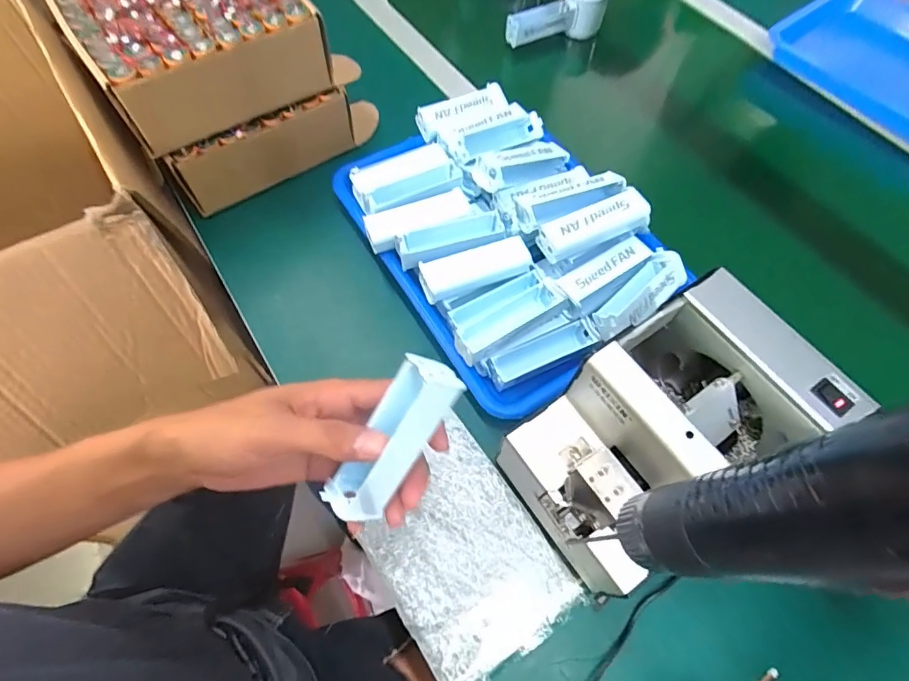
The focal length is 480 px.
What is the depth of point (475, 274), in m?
0.44
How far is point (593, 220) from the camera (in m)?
0.43
